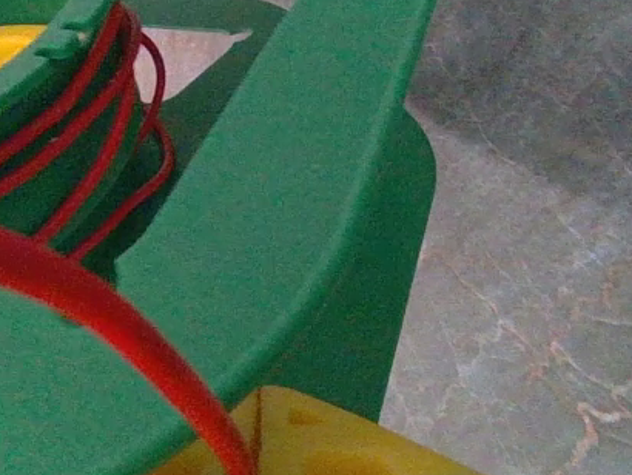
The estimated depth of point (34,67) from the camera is 10 cm.
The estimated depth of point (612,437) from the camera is 14 cm.
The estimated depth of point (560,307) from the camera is 15 cm.
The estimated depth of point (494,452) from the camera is 19 cm.
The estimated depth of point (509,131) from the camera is 15 cm.
